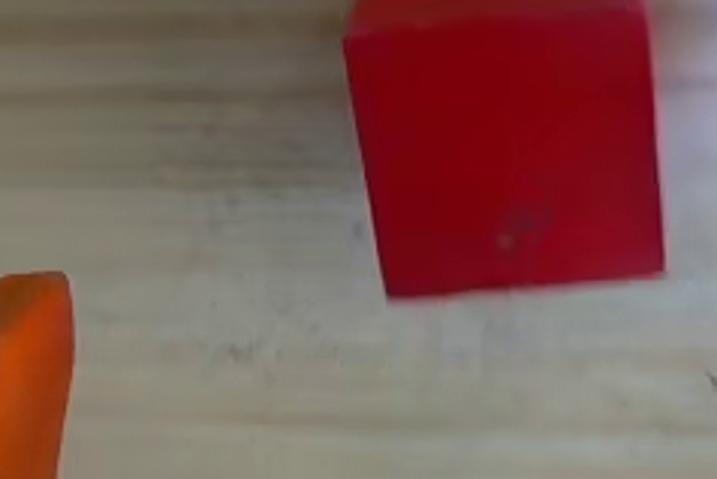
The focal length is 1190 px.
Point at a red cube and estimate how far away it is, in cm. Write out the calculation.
Location: (498, 67)
Edge pixels: (360, 134), (653, 106)
Size in the image = √((653 - 360)² + (134 - 106)²) = 294 px
True size ≈ 3.9 cm
Depth = focal length × true size / size in the image = 1190 × 3.9 / 294 = 15.8 cm
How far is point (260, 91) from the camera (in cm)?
20.3
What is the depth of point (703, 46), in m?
0.190
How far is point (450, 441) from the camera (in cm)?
22.7
